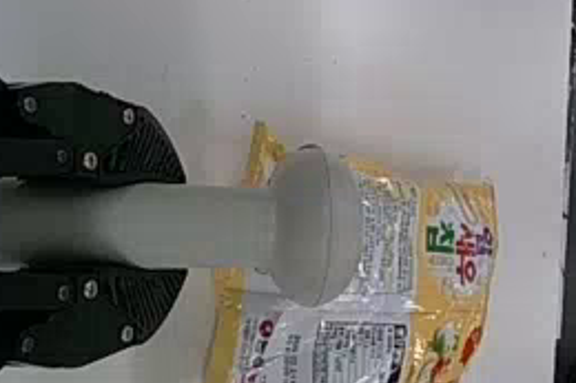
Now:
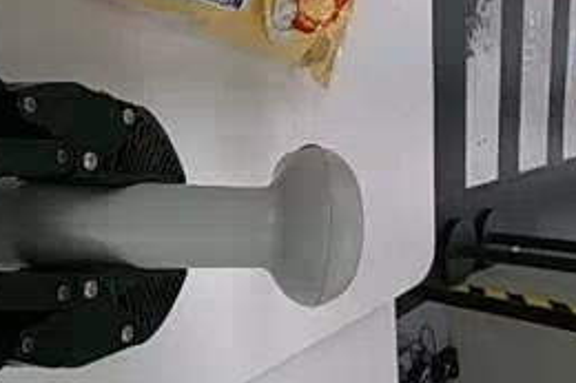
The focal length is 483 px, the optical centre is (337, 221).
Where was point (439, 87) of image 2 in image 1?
[575, 224]
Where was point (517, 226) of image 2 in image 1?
out of view
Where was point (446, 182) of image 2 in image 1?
out of view
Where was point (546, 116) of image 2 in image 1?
out of view
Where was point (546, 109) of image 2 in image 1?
out of view
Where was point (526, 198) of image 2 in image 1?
out of view
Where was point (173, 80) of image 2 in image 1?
out of view
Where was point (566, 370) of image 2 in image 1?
out of view
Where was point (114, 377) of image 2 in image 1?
out of view
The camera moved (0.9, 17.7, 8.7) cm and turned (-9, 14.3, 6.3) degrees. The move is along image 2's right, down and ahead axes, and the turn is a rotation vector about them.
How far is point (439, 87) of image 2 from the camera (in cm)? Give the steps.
In image 1: (575, 224)
Lens distortion: small
Corrected for the turn = (575, 224) rotated by (9, -14.3, -6.3) degrees = (436, 132)
Parallax in y = 132 - 87 = 45 px
Pixels from centre = 132 - 221 = -89 px
Depth = (focal length * move down - pixels from centre * move ahead) / parallax = (483 * 17.7 - (-89) * 8.7) / 45 = (8549.1 - (-774.3)) / 45 = 9323.4 / 45 = 207.2 cm
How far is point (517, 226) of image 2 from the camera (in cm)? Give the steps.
In image 1: out of view, so can't triangulate
Estimated depth ≈ 298.8 cm
